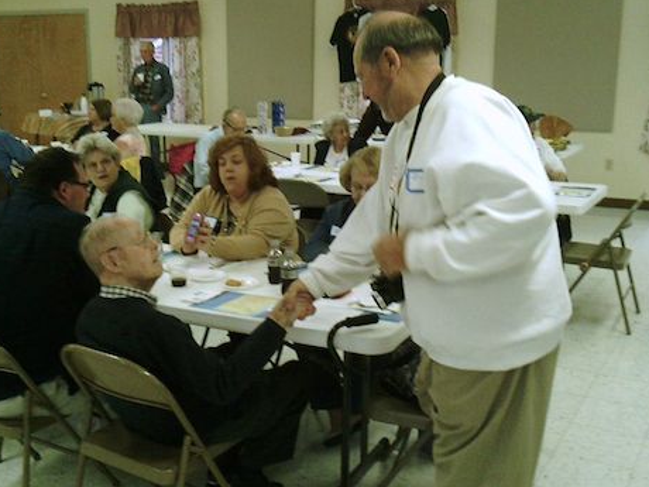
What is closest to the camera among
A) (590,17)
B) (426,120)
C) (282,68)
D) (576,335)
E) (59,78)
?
(426,120)

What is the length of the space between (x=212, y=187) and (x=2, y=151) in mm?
2485

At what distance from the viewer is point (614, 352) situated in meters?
3.91

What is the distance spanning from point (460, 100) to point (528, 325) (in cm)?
53

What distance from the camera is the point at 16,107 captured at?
37.2 feet

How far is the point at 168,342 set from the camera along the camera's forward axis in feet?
6.58

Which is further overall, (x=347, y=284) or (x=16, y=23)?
(x=16, y=23)

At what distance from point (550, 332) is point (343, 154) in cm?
430

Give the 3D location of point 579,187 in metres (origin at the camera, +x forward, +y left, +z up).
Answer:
(4.85, -1.63, 0.36)

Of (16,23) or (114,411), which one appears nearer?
(114,411)

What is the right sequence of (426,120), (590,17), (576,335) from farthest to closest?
(590,17) > (576,335) > (426,120)

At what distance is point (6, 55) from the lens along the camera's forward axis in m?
11.3

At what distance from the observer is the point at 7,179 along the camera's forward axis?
14.5 feet

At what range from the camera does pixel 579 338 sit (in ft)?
13.5

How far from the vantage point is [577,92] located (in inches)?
302

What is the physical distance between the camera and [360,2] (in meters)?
8.48

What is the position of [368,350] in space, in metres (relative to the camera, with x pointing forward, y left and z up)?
(2.15, -0.13, -0.30)

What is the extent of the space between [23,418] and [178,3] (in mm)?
8115

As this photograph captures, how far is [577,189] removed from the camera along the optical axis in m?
4.75

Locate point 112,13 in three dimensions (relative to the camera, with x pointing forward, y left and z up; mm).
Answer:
(10187, 2936, 3179)

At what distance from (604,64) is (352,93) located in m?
2.77

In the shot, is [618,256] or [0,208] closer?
[0,208]

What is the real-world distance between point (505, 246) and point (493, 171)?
0.16m
